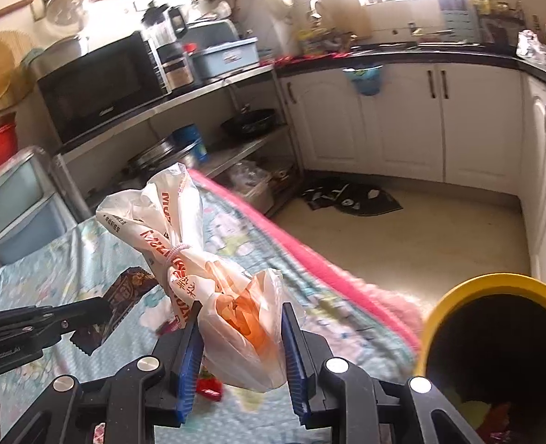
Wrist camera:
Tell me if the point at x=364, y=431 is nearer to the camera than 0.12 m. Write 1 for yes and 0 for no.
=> 1
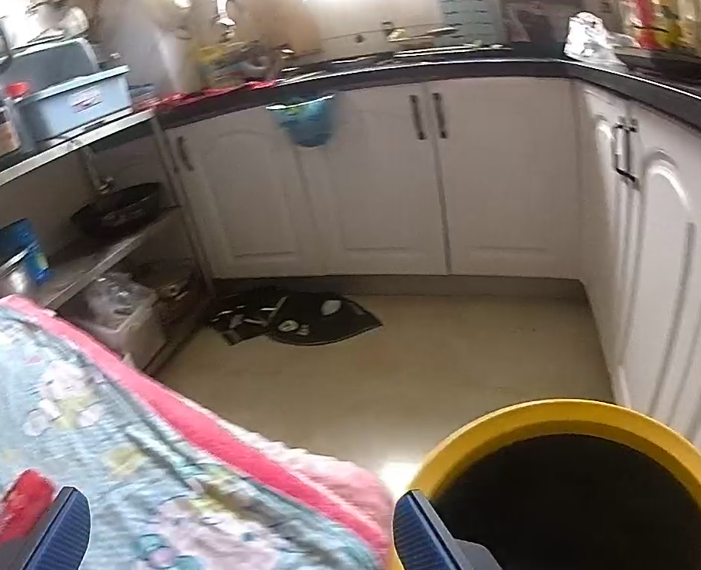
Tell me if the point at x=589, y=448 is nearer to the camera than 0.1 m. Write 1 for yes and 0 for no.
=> 0
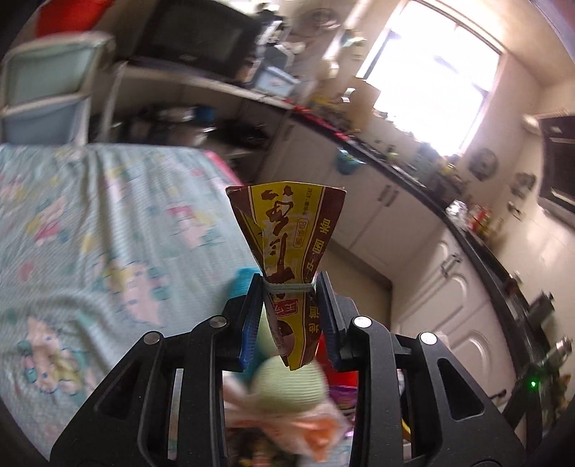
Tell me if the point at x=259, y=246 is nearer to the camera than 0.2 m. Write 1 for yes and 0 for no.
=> 1
